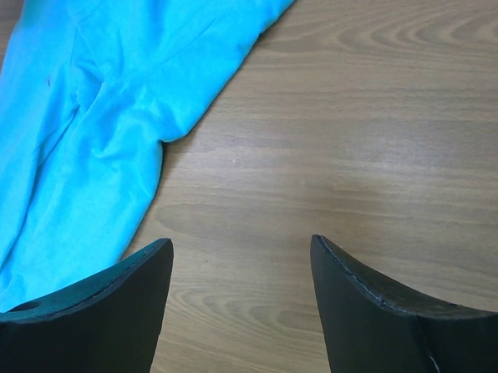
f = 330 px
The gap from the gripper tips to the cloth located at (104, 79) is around 22.7 cm.
